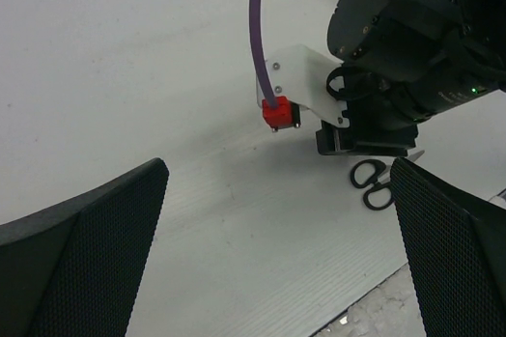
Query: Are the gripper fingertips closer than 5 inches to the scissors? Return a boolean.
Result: False
